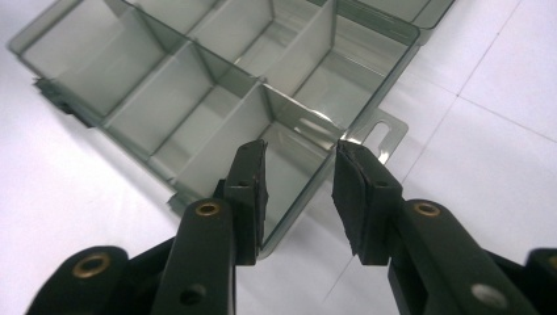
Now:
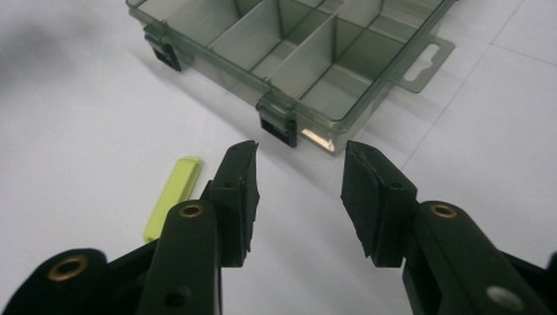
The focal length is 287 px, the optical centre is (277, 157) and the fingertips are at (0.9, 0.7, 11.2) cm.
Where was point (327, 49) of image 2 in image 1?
[261, 108]
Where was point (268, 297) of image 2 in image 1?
out of view
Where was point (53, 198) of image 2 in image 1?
out of view
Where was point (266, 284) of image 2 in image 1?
out of view
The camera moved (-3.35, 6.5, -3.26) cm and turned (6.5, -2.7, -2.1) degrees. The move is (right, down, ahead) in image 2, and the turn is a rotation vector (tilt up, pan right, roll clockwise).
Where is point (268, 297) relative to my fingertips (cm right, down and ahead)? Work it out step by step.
Match in image 1: out of view, so can't triangulate
Depth by eye ≈ 14.4 cm
Right of the camera = (x − centre x) × depth ÷ focal length = (268 − 277) × 14.4 ÷ 287 = -0.5 cm
Down from the camera = (y − centre y) × depth ÷ focal length = (297 − 157) × 14.4 ÷ 287 = 7.0 cm
Offset = (right, down, depth) − fingertips = (-0.5, 7.0, 14.4) − (0.9, 0.7, 11.2) = (-1.4, 6.3, 3.2) cm
Between the fingers? no
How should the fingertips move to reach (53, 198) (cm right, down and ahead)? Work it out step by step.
Match in image 1: out of view, so can't triangulate
Depth by eye ≈ 19.5 cm
Right of the camera ≈ -15.5 cm
Down from the camera ≈ 2.9 cm
Offset = (right, down, depth) − fingertips = (-15.5, 2.9, 19.5) − (0.9, 0.7, 11.2) = (-16.4, 2.2, 8.3) cm
Between the fingers? no
